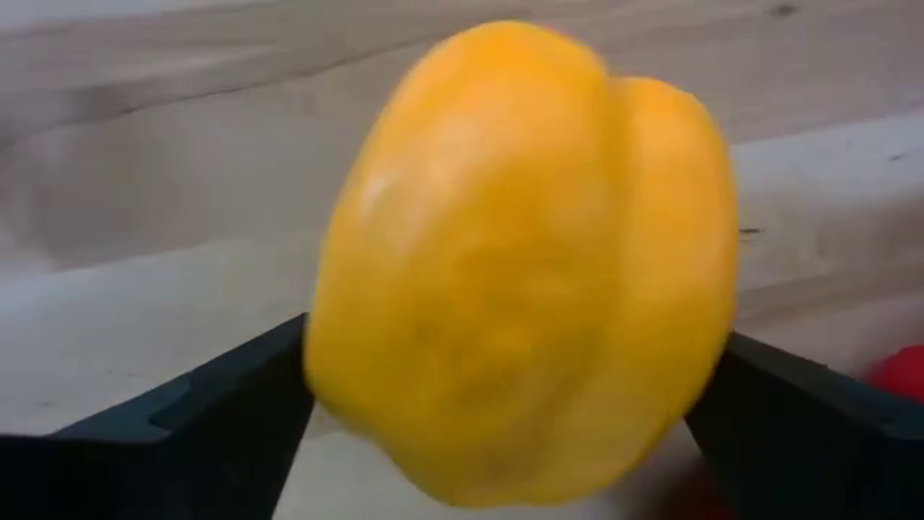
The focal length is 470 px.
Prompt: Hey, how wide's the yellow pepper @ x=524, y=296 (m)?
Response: I'd say 0.071 meters.

